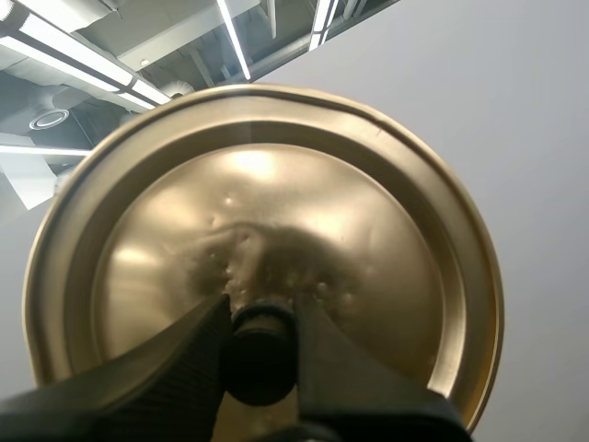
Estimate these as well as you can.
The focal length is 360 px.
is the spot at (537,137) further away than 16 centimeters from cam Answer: Yes
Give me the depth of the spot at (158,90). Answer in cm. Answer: Roughly 272.9 centimeters
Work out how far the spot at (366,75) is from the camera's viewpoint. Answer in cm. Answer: Roughly 35.3 centimeters
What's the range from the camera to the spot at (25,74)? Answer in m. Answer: Roughly 2.285 meters
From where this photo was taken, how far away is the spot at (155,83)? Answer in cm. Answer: Roughly 307.3 centimeters
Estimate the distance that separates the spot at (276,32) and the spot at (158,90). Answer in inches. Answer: Roughly 47.4 inches
